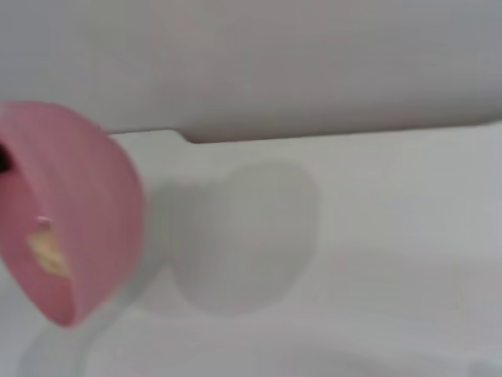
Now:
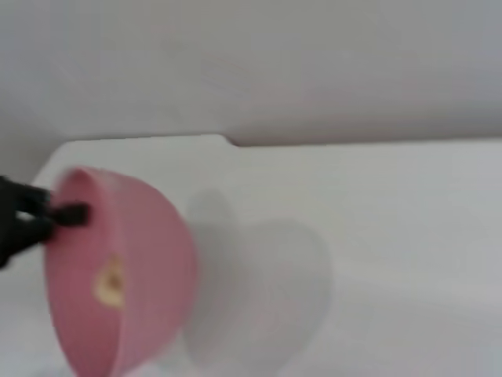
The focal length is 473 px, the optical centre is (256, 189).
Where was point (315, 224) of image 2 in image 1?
[258, 220]
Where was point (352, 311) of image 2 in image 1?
[298, 311]
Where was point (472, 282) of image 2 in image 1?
[413, 271]
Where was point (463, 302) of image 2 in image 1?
[406, 293]
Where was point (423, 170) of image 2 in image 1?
[361, 155]
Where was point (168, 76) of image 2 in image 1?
[89, 74]
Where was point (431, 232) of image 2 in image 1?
[371, 221]
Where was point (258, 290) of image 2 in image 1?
[204, 297]
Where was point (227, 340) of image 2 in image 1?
[176, 353]
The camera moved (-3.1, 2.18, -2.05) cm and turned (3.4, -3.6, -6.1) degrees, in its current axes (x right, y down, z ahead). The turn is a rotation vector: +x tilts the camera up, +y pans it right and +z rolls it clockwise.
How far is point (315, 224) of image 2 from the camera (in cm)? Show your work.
Match in image 1: (258, 220)
Lens distortion: small
Without the rotation = (258, 220) rotated by (-3.4, 3.6, 6.1) degrees = (283, 250)
Parallax in x = 283 - 315 = -32 px
Pixels from centre = 283 - 256 = 27 px
Depth = (focal length * move right - pixels from centre * move ahead) / parallax = (473 * (-3.1) - 27 * (-2.05)) / (-32) = (-1466.3 - (-55.35)) / (-32) = -1410.95 / (-32) = 44.1 cm
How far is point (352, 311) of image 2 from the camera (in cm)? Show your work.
Match in image 1: (298, 311)
Lens distortion: small
Without the rotation = (298, 311) rotated by (-3.4, 3.6, 6.1) degrees = (314, 348)
Parallax in x = 314 - 352 = -38 px
Pixels from centre = 314 - 256 = 58 px
Depth = (focal length * move right - pixels from centre * move ahead) / parallax = (473 * (-3.1) - 58 * (-2.05)) / (-38) = (-1466.3 - (-118.9)) / (-38) = -1347.4 / (-38) = 35.5 cm
